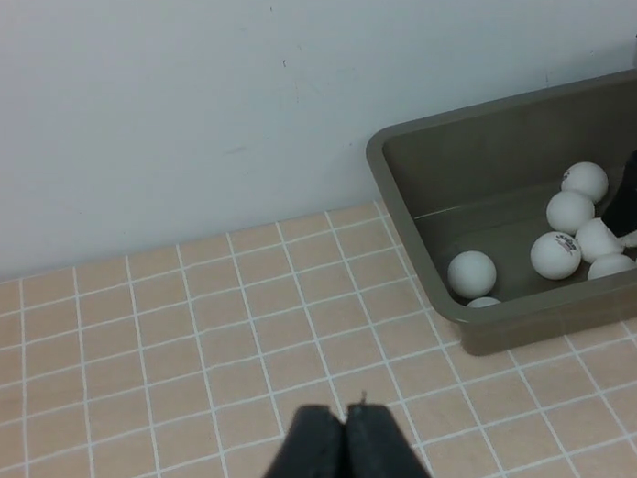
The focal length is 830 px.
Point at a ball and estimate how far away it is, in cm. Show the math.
Location: (555, 256)
Edge pixels: (531, 255), (580, 255)
Apparent size = 580 - 531 = 49 px
Physical size: about 4.0 cm
Distance from the camera = focal length * physical size / apparent size = 830 * 4.0 / 49 = 67.8 cm
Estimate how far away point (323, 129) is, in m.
0.738
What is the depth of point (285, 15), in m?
0.644
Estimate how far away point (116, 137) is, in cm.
69.6
